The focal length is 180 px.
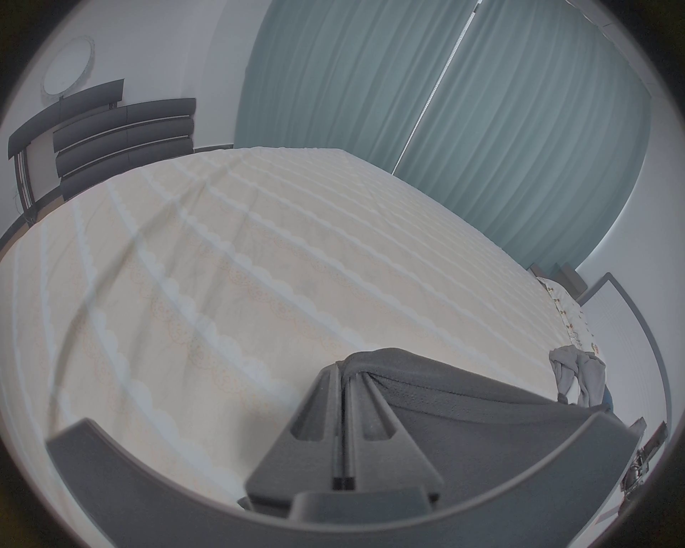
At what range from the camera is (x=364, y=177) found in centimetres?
64.2

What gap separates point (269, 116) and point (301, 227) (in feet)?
5.761

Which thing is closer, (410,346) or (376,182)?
(410,346)

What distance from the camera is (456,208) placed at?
111.2cm

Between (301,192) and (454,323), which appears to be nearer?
(454,323)

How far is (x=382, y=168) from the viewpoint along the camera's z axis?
1.186m

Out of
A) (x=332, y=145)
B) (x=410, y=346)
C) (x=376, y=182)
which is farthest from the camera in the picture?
(x=332, y=145)

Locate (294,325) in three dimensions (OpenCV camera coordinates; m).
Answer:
(-0.043, 0.047, 0.163)

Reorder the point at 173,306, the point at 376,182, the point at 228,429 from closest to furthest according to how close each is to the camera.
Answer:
1. the point at 228,429
2. the point at 173,306
3. the point at 376,182

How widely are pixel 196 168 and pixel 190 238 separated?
0.783 ft

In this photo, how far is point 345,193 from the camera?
1.424 ft

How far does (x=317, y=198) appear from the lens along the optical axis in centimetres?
35.7

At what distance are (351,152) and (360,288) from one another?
133.4 centimetres

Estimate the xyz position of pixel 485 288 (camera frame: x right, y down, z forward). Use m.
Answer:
(0.347, 0.036, 0.375)

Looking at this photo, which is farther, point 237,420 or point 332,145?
point 332,145

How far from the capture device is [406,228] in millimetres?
421

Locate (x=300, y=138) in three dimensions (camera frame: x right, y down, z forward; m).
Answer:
(-0.334, -1.101, 1.288)

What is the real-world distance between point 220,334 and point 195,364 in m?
0.031

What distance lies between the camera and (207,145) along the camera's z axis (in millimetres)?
1353

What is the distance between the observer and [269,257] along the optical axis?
0.678ft

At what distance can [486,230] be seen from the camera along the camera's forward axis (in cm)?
108.9

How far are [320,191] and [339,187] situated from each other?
0.089 m

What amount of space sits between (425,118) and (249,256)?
4.407 feet
